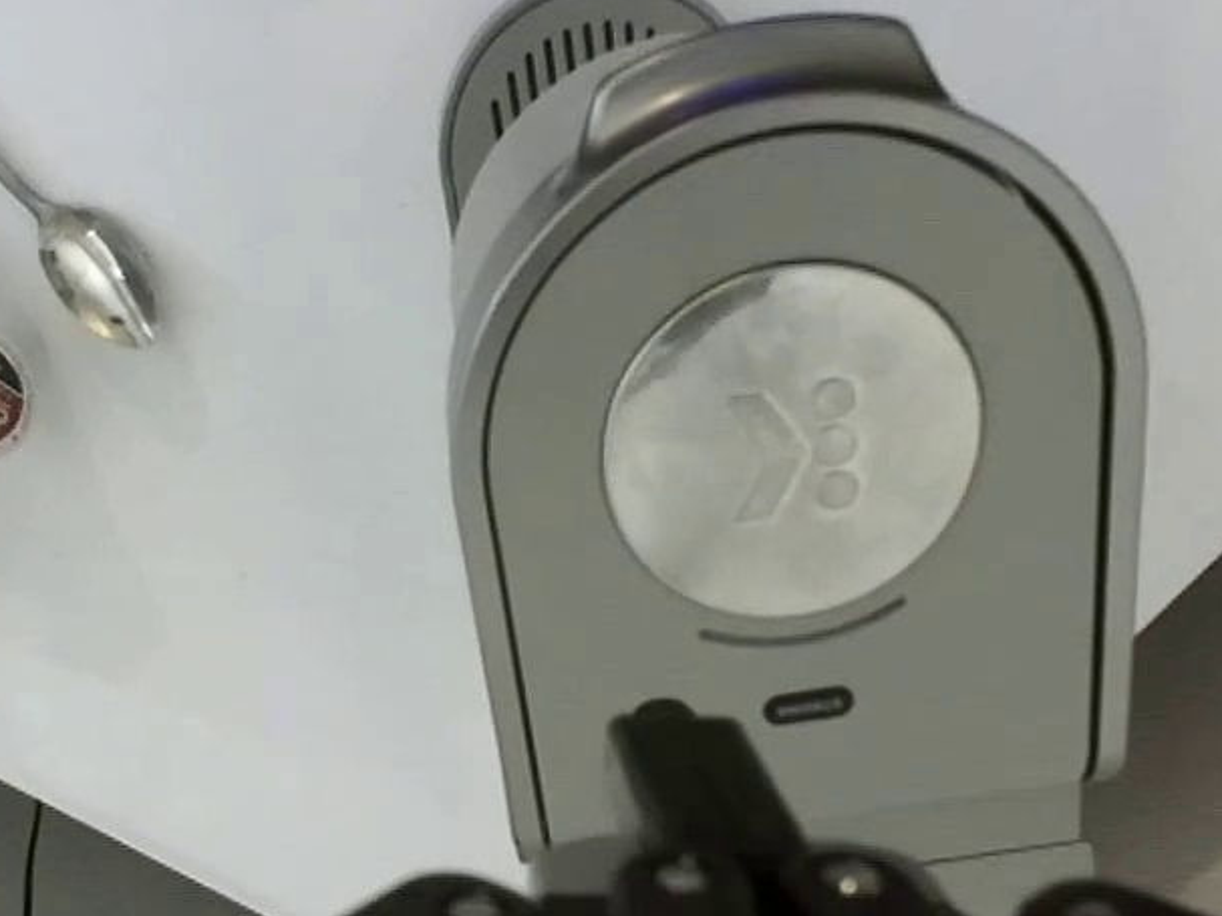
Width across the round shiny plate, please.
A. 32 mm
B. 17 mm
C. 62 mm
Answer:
C
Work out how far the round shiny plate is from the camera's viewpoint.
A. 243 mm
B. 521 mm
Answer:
A
